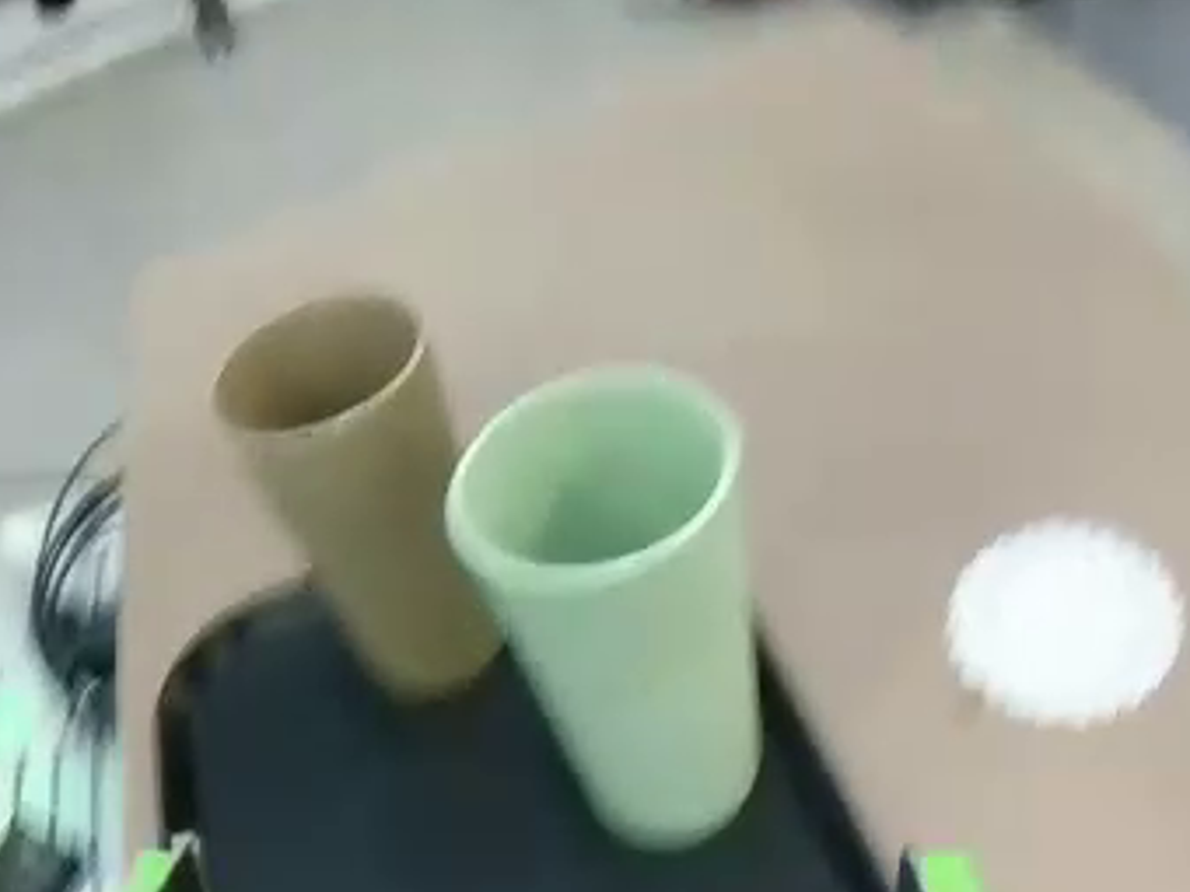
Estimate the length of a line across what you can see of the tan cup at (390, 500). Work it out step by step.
Physical size: about 16.7 cm
Edges: (288, 317), (482, 665)
Size in the image = sqrt((482 - 288)^2 + (665 - 317)^2) = 398 px
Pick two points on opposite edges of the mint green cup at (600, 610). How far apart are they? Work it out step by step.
Physical size: about 7.8 cm
Edges: (497, 618), (748, 601)
Size in the image = sqrt((748 - 497)^2 + (618 - 601)^2) = 252 px
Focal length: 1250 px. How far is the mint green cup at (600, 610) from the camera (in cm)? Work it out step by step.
Depth = focal length * physical size / size in the image = 1250 * 7.8 / 252 = 38.7 cm
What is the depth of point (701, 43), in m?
2.881
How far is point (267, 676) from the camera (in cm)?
57.4
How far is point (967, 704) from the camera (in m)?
0.461
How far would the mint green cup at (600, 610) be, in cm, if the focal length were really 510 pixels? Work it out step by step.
Depth = focal length * physical size / size in the image = 510 * 7.8 / 252 = 15.8 cm
